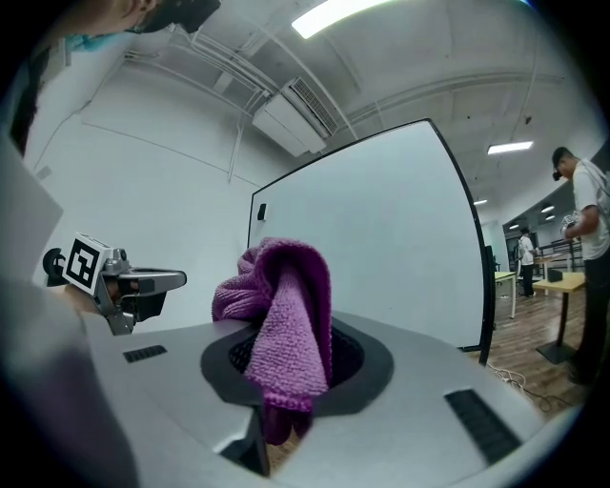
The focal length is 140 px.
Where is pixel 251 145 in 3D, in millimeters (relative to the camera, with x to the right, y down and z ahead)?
(-705, -1282, 1685)

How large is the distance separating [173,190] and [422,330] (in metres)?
1.769

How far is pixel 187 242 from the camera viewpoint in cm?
100.9

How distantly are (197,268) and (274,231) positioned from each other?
79.5 centimetres

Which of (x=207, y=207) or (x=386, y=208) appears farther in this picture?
(x=207, y=207)

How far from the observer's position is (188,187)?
1.051m

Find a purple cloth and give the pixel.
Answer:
(282,324)

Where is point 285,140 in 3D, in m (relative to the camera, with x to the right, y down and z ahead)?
(-0.249, -1.394, 1.780)

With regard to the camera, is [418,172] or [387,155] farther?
[387,155]

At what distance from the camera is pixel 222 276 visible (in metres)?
1.201

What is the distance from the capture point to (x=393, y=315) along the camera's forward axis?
0.412m

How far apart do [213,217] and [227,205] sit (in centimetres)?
20.2

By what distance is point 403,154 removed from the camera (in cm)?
46.8

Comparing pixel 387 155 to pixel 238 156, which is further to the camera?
pixel 238 156

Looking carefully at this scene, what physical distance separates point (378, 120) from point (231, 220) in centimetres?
285.6

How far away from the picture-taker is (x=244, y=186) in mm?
1540

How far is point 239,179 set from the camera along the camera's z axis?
1.500 metres

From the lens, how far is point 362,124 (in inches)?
80.89
